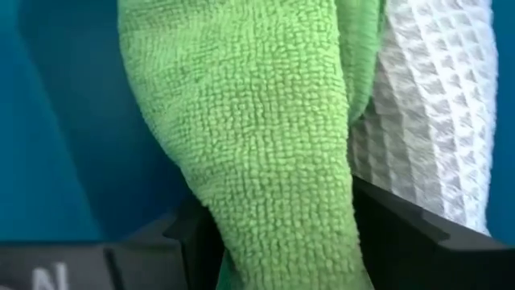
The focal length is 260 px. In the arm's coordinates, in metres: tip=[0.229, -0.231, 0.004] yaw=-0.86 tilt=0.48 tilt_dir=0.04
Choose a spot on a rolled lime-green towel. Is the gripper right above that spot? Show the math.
Rolled lime-green towel: pixel (265, 137)
Spot straight below the gripper: (282, 190)
Gap right in the picture ≈ -0.019 m
Gap up in the picture ≈ 0.021 m
Picture right, in the arm's axes = (cos(yaw), sin(yaw)) = (cos(-0.86), sin(-0.86)) = (0.652, -0.758)
Picture up, in the arm's axes = (-sin(yaw), cos(yaw)) = (0.758, 0.652)
Move = gap right × picture right + gap up × picture up = -0.019 × (0.652, -0.758) + 0.021 × (0.758, 0.652) = (0.004, 0.028) m
Target = tip + move = (0.229, -0.231) + (0.004, 0.028) = (0.233, -0.203) m
Length of the move = √(0.004² + 0.028²) = 0.028 m
Lined up (within 0.02 m)? 0.028 ≥ 0.02, so no
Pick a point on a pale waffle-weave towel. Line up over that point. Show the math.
Pale waffle-weave towel: pixel (435, 105)
Spot straight below the gripper: (282, 190)
Gap right in the picture ≈ 0.049 m
Gap up in the picture ≈ 0.033 m
Picture right, in the arm's axes = (cos(yaw), sin(yaw)) = (cos(-0.86), sin(-0.86)) = (0.652, -0.758)
Picture up, in the arm's axes = (-sin(yaw), cos(yaw)) = (0.758, 0.652)
Move = gap right × picture right + gap up × picture up = 0.049 × (0.652, -0.758) + 0.033 × (0.758, 0.652) = (0.057, -0.016) m
Target = tip + move = (0.229, -0.231) + (0.057, -0.016) = (0.286, -0.247) m
Length of the move = √(0.057² + (-0.016)²) = 0.059 m
Already lined up (within 0.02 m)? 0.059 ≥ 0.02, so no
